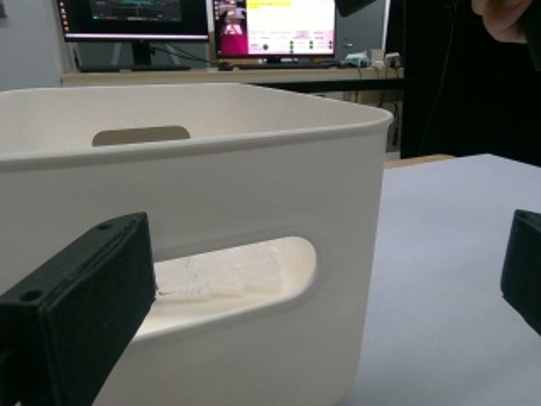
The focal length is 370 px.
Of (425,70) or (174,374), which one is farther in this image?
(425,70)

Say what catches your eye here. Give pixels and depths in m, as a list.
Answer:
- bin [293,134]: 0.118 m

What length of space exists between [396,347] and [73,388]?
0.679 ft

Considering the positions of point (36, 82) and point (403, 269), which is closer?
point (403, 269)

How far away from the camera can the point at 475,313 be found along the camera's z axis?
0.254m

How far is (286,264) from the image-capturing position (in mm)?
285

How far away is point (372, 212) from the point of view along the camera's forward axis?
15.1cm

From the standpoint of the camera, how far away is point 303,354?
0.516 ft

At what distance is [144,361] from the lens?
12.7 centimetres

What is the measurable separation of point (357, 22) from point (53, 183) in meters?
3.549

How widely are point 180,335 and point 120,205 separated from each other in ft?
0.169

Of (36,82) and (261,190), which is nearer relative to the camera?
(261,190)

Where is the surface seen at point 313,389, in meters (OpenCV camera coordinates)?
(0.020, 0.087, 0.170)

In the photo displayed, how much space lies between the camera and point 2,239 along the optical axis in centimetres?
9.9

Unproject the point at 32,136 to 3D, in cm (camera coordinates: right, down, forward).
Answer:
(-18.4, -5.2, 29.2)

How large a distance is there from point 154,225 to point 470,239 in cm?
34.3

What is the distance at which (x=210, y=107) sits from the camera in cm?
35.1

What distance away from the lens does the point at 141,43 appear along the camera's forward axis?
1.725m
